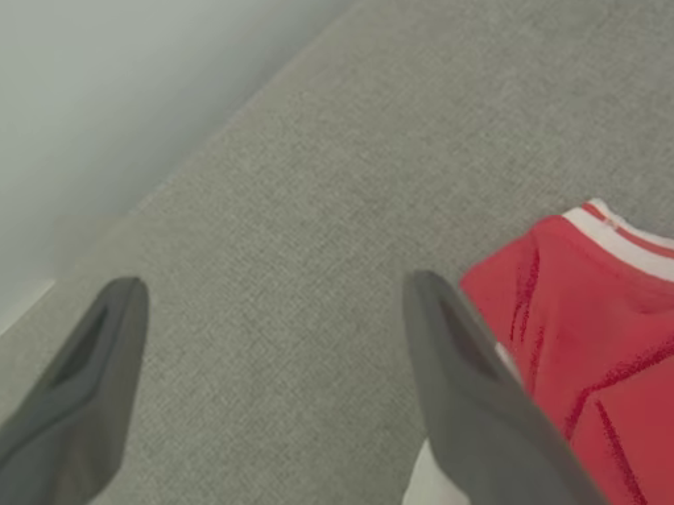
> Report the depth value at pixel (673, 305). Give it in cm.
around 20.6 cm
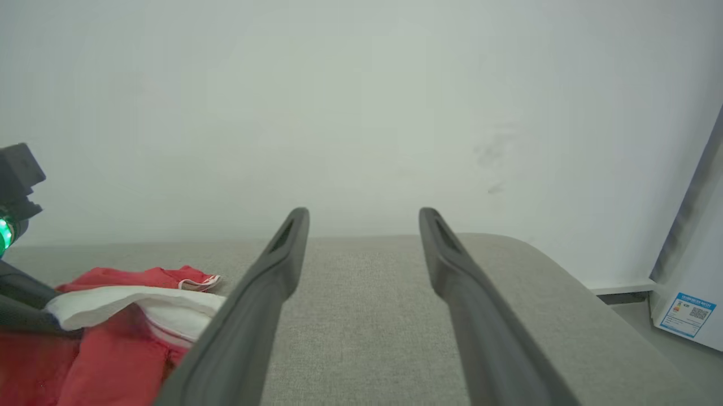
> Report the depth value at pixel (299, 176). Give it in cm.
around 61.1 cm
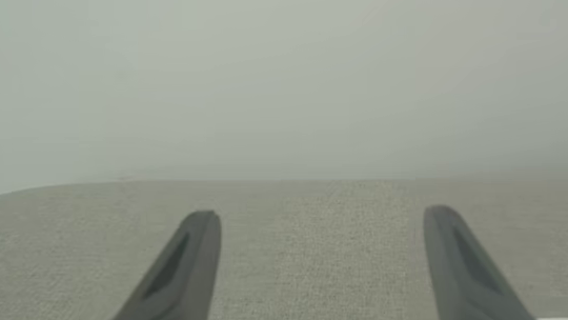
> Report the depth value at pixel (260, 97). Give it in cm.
around 59.8 cm
